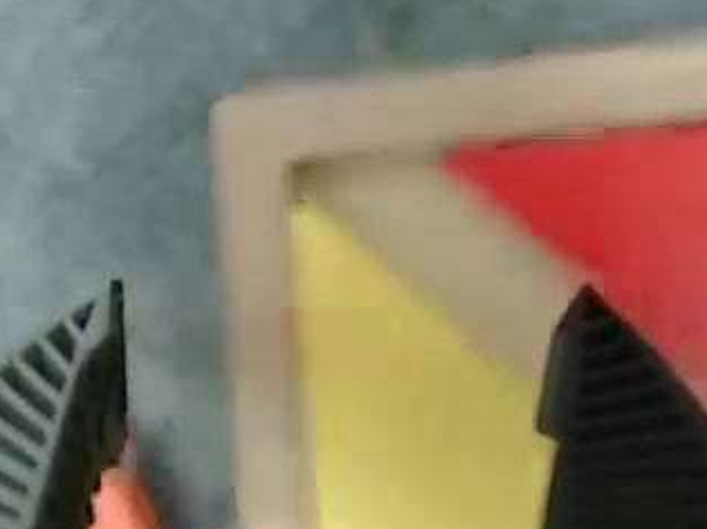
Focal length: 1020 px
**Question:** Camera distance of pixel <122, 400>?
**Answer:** around 11.8 centimetres

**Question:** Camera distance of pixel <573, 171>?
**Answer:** around 12.4 centimetres

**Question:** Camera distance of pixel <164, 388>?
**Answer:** around 13.6 centimetres

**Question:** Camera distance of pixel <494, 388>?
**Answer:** around 12.7 centimetres

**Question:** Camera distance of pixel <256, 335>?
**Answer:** around 12.9 centimetres

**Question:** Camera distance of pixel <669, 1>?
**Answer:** around 12.6 centimetres

